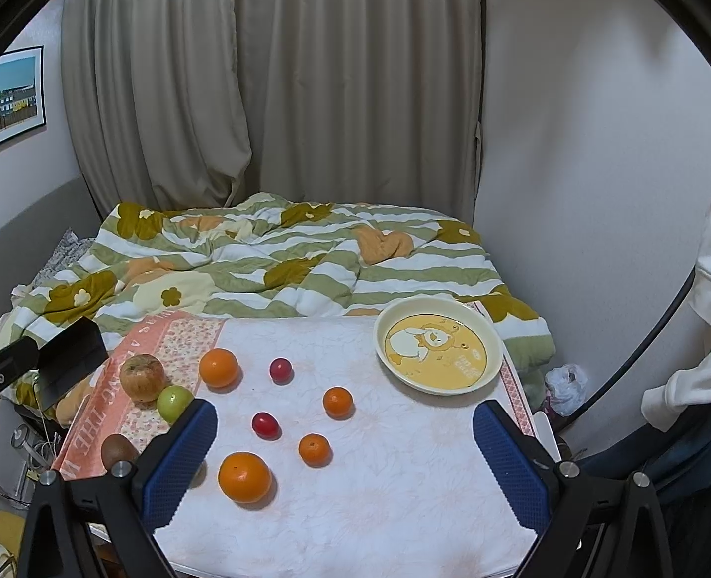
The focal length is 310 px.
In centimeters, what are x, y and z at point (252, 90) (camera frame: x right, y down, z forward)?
(-47.5, -96.8, 117.7)

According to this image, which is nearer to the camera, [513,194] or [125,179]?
[513,194]

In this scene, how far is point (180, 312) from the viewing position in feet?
1.832

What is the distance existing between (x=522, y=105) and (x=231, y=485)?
1.360 metres

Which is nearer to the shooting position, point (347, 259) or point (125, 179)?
point (347, 259)

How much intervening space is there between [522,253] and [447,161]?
670 millimetres

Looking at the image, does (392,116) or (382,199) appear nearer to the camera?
(392,116)

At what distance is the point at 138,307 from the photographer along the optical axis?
76.8cm

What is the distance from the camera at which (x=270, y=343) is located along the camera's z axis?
46.4cm

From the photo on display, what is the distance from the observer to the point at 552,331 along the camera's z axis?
86.6cm

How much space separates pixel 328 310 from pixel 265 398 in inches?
16.91

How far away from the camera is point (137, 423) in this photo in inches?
12.65

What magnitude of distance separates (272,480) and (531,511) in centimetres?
31.4

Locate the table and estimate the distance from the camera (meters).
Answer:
[392,516], 0.259 meters

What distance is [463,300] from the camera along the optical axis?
29.54 inches

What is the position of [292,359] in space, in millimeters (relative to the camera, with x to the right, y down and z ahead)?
(-94, 105, 440)

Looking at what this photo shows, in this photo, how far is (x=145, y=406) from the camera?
34.6 centimetres

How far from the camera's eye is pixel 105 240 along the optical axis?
93.9 cm
